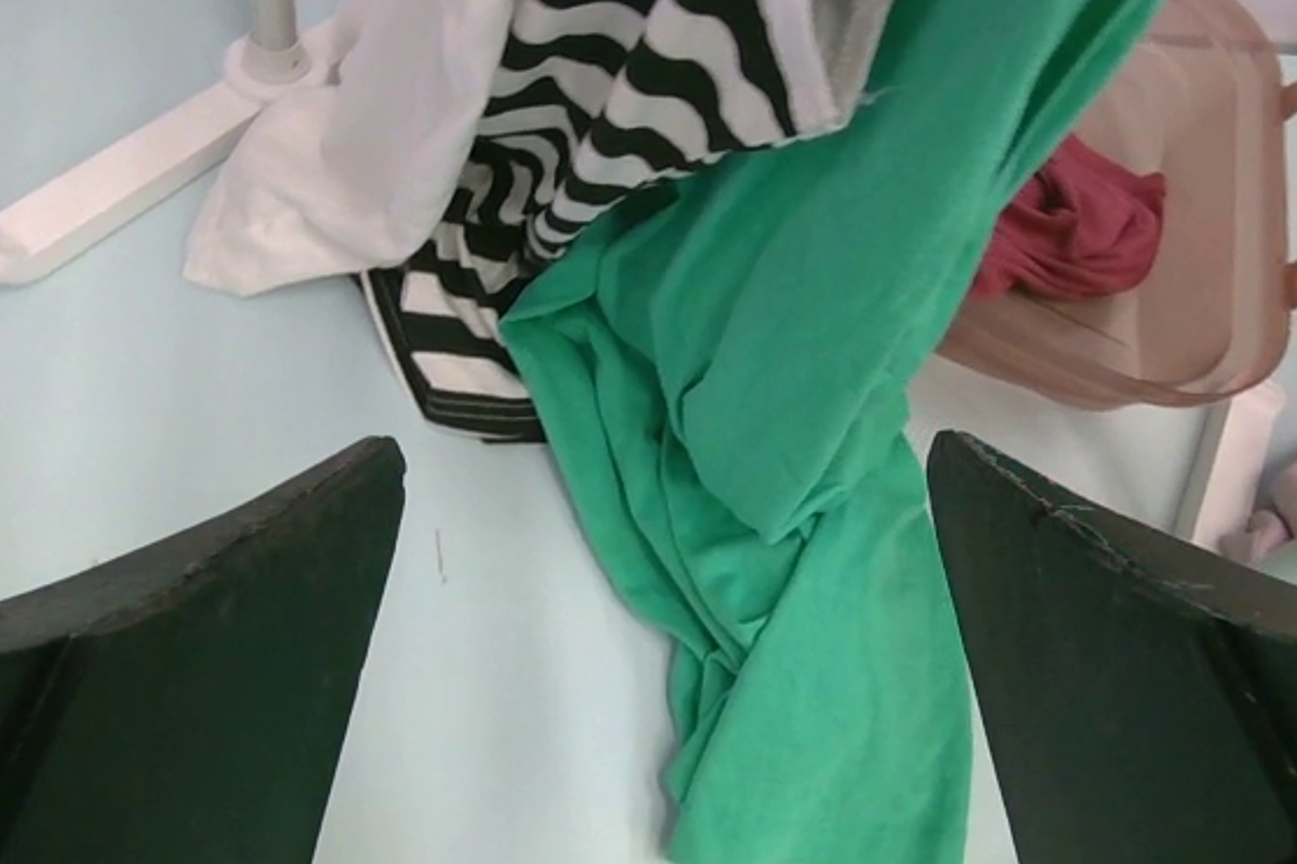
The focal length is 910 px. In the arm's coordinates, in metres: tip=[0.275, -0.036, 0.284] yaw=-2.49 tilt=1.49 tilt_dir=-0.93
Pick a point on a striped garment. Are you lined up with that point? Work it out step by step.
Striped garment: pixel (620, 87)
Going straight down, the gripper lands at: (523, 767)
Gap right in the image ≈ -0.002 m
Gap up in the image ≈ 0.162 m
Image right, in the arm's axes = (cos(yaw), sin(yaw)) = (cos(-2.49), sin(-2.49)) = (-0.795, -0.606)
Image up, in the arm's axes = (-sin(yaw), cos(yaw)) = (0.606, -0.795)
Move = gap right * image right + gap up * image up = -0.002 * (-0.795, -0.606) + 0.162 * (0.606, -0.795) = (0.100, -0.128) m
Target = tip + move = (0.275, -0.036) + (0.100, -0.128) = (0.375, -0.164) m
Length of the move = sqrt(0.100^2 + (-0.128)^2) = 0.162 m
Lined up (within 0.02 m)? 0.162 >= 0.02, so no
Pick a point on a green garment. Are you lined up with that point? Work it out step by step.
Green garment: pixel (806, 483)
Going straight down, the gripper lands at: (523, 767)
Gap right in the image ≈ 0.089 m
Gap up in the image ≈ 0.083 m
Image right, in the arm's axes = (cos(yaw), sin(yaw)) = (cos(-2.49), sin(-2.49)) = (-0.795, -0.606)
Image up, in the arm's axes = (-sin(yaw), cos(yaw)) = (0.606, -0.795)
Move = gap right * image right + gap up * image up = 0.089 * (-0.795, -0.606) + 0.083 * (0.606, -0.795) = (-0.020, -0.120) m
Target = tip + move = (0.275, -0.036) + (-0.020, -0.120) = (0.255, -0.156) m
Length of the move = sqrt((-0.020)^2 + (-0.120)^2) = 0.122 m
Lined up (within 0.02 m)? 0.122 >= 0.02, so no
